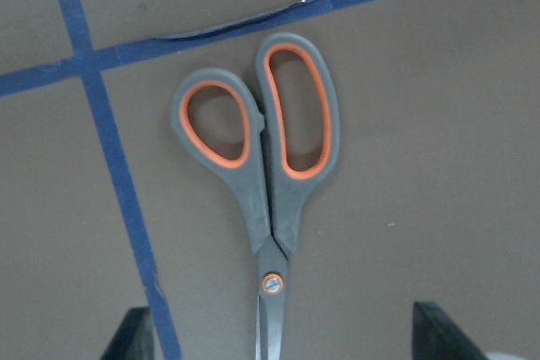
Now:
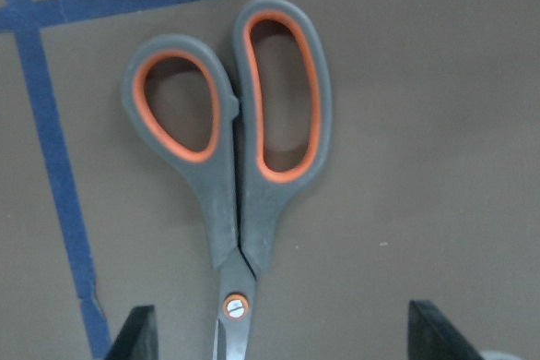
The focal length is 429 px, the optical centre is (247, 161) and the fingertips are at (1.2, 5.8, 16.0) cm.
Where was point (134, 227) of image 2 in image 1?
[185, 225]
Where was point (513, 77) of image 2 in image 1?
[488, 78]
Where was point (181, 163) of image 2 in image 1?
[221, 170]
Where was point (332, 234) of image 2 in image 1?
[347, 219]
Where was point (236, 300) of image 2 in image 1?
[272, 278]
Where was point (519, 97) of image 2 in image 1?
[495, 94]
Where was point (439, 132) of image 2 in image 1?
[430, 129]
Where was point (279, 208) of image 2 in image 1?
[303, 200]
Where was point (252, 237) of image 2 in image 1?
[282, 226]
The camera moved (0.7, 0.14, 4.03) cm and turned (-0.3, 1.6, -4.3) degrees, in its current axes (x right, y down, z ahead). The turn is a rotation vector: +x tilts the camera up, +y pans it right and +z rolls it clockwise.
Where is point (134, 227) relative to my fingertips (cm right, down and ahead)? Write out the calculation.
Match in image 1: (185, 225)
Lens distortion: small
Without the rotation = (185, 225) rotated by (0.3, -1.6, 4.3) degrees = (168, 218)
Disparity in x = 168 - 134 = 34 px
Pixels from centre = 168 - 247 = -79 px
Depth = (focal length · move right - pixels from centre · move ahead) / disparity = (429 · 0.7 - (-79) · 4.03) / 34 = (300.3 - (-318.37)) / 34 = 618.67 / 34 = 18.2 cm
Right of the camera = (x - centre x) · depth / focal length = (134 - 247) · 18.2 / 429 = -4.8 cm
Down from the camera = (y - centre y) · depth / focal length = (227 - 161) · 18.2 / 429 = 2.8 cm
From the fingertips = (right, down, depth) - fingertips = (-4.8, 2.8, 18.2) - (1.2, 5.8, 16.0) = (-6.0, -3.0, 2.2) cm
Would closing now pinch that exact spot? no
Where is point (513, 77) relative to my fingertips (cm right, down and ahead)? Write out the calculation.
Match in image 1: (488, 78)
Lens distortion: small
Without the rotation = (488, 78) rotated by (0.3, -1.6, 4.3) degrees = (478, 95)
Disparity in x = 478 - 513 = -35 px
Pixels from centre = 478 - 247 = 231 px
Depth = (focal length · move right - pixels from centre · move ahead) / disparity = (429 · 0.7 - 231 · 4.03) / (-35) = (300.3 - 930.93) / (-35) = -630.63 / (-35) = 18.0 cm
Right of the camera = (x - centre x) · depth / focal length = (513 - 247) · 18.0 / 429 = 11.2 cm
Down from the camera = (y - centre y) · depth / focal length = (77 - 161) · 18.0 / 429 = -3.5 cm
From the fingertips = (right, down, depth) - fingertips = (11.2, -3.5, 18.0) - (1.2, 5.8, 16.0) = (10.0, -9.3, 2.0) cm
Would closing now pinch that exact spot? no
